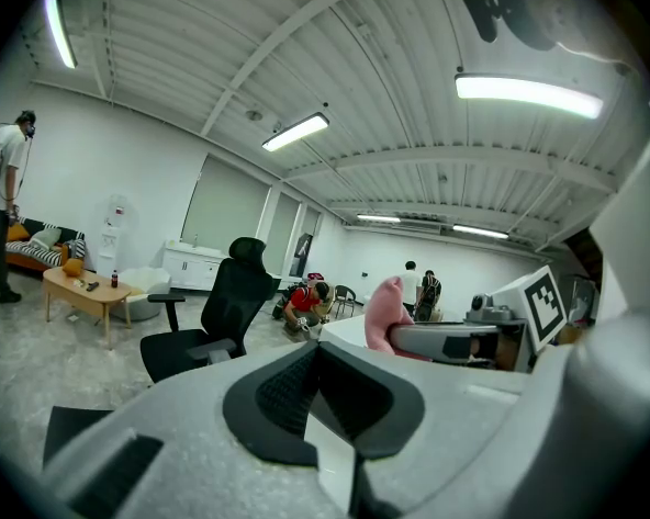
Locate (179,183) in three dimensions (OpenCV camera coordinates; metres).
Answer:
(-2.407, -1.270, 2.048)

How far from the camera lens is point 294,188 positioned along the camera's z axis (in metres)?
4.074

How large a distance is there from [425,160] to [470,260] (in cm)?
324.7

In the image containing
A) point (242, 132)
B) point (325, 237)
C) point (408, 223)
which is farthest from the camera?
point (325, 237)

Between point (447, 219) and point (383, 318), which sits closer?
point (383, 318)

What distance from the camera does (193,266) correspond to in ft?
7.177

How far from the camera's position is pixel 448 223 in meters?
3.517

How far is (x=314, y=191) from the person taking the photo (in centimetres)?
433.7

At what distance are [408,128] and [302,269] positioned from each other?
422.2 cm

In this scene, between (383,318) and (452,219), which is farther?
(452,219)

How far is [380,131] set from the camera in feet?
5.759

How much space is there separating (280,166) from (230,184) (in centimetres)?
118.8

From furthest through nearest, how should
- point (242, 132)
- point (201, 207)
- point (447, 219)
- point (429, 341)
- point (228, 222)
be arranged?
point (447, 219)
point (228, 222)
point (201, 207)
point (242, 132)
point (429, 341)

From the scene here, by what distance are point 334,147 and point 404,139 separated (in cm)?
108.2

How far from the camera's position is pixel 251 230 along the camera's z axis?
11.455ft

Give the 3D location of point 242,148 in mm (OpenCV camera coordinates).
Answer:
(-1562, -2126, 2594)

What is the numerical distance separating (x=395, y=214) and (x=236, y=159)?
159.55 inches

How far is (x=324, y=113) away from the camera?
5.437 feet

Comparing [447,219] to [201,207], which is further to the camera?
[447,219]

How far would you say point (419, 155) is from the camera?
5.846ft

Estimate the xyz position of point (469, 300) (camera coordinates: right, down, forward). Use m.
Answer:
(3.631, 1.019, 3.382)

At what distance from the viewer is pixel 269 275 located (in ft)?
3.092

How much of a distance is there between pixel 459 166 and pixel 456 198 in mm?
989
